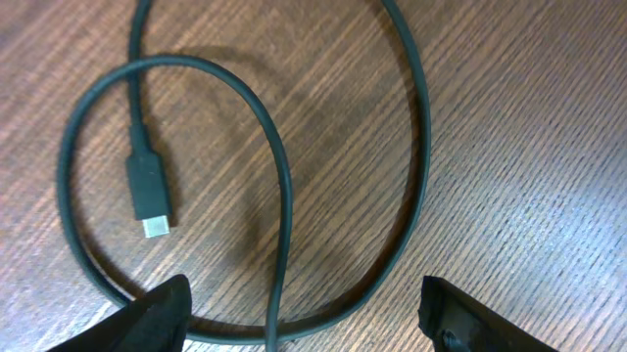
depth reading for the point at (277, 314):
11.7 cm.
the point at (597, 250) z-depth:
12.2 cm.
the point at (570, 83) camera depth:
12.6 cm.
